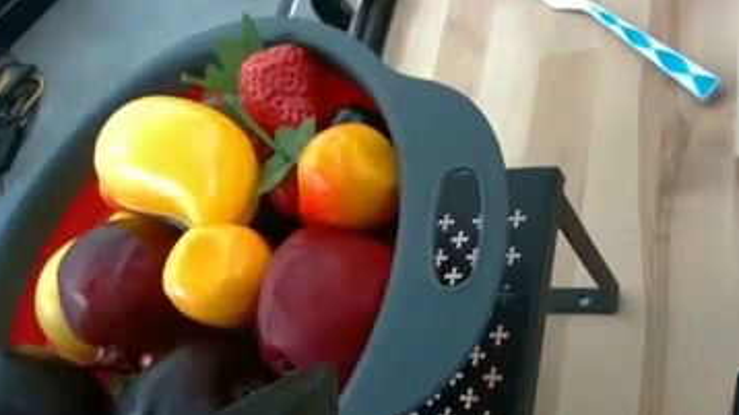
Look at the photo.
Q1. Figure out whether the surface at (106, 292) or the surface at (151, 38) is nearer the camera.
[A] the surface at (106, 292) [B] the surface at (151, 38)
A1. [A]

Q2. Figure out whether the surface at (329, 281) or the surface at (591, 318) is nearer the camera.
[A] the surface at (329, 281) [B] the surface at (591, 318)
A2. [A]

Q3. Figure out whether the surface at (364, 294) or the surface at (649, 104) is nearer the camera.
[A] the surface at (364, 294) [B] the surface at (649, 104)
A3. [A]

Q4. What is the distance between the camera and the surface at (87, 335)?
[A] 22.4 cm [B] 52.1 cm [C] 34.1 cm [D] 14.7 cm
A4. [A]

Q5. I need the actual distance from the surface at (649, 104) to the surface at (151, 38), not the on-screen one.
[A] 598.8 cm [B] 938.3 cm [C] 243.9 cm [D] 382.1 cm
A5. [C]

